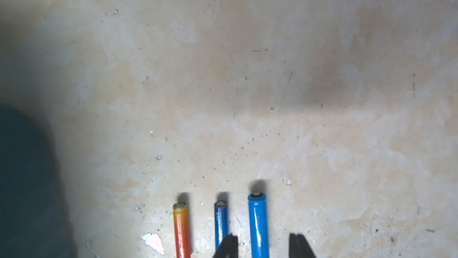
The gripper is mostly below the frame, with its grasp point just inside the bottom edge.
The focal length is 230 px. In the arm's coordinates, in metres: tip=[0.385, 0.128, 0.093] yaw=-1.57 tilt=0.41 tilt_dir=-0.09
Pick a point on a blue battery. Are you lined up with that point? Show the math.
Blue battery: at (257, 205)
Going straight down, the gripper lands at: (249, 183)
Gap right in the image ≈ 0.005 m
Gap up in the image ≈ -0.011 m
Image right, in the arm's axes = (cos(yaw), sin(yaw)) = (cos(-1.57), sin(-1.57)) = (0.001, -1.000)
Image up, in the arm's axes = (-sin(yaw), cos(yaw)) = (1.000, 0.001)
Move = gap right · image right + gap up · image up = 0.005 · (0.001, -1.000) + (-0.011) · (1.000, 0.001) = (-0.011, -0.005) m
Goal = tip + move = (0.385, 0.128) + (-0.011, -0.005) = (0.374, 0.123) m
Length of the move = √((-0.011)² + (-0.005)²) = 0.012 m
Lined up (within 0.02 m)? 0.012 < 0.02, so yes
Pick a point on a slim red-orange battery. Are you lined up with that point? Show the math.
Slim red-orange battery: at (181, 220)
Going straight down, the gripper lands at: (249, 183)
Gap right in the image ≈ -0.050 m
Gap up in the image ≈ -0.022 m
Image right, in the arm's axes = (cos(yaw), sin(yaw)) = (cos(-1.57), sin(-1.57)) = (0.001, -1.000)
Image up, in the arm's axes = (-sin(yaw), cos(yaw)) = (1.000, 0.001)
Move = gap right · image right + gap up · image up = -0.050 · (0.001, -1.000) + (-0.022) · (1.000, 0.001) = (-0.022, 0.050) m
Goal = tip + move = (0.385, 0.128) + (-0.022, 0.050) = (0.363, 0.178) m
Length of the move = √((-0.022)² + 0.050²) = 0.055 m
Lined up (within 0.02 m)? 0.055 ≥ 0.02, so no
